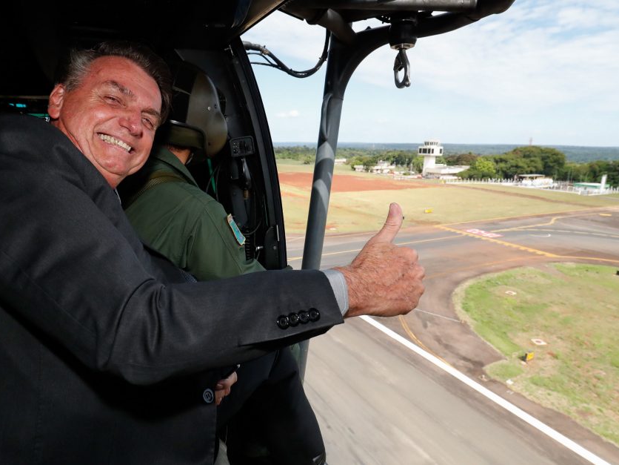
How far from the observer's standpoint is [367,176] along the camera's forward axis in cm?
600

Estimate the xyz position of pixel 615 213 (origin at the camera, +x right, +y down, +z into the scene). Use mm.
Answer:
(11198, -678, 14866)

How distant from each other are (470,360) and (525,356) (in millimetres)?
733

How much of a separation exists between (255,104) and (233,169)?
314 mm

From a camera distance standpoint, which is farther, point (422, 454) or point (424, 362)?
point (424, 362)

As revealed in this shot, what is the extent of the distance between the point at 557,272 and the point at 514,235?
5027mm

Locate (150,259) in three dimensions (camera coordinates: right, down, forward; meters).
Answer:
(-0.31, 0.05, 0.77)

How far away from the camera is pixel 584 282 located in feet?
26.8

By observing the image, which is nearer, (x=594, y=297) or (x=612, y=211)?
(x=594, y=297)

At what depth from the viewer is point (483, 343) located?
18.6ft

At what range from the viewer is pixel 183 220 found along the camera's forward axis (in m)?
1.19

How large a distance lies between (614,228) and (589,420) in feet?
39.6

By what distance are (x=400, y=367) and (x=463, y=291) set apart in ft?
12.3

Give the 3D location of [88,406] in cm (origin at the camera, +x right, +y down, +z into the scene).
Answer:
(-33, 26, 58)

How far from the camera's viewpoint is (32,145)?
538mm

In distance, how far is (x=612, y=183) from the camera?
9782 mm

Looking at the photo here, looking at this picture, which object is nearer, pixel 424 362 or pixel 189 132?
pixel 189 132

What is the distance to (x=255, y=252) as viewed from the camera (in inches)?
74.2

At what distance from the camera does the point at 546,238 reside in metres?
13.0

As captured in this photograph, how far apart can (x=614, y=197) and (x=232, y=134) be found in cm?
1958

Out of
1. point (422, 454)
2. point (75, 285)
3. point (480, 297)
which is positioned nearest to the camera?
point (75, 285)

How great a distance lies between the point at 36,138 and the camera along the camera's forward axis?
548mm

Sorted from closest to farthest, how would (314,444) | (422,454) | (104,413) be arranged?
1. (104,413)
2. (314,444)
3. (422,454)
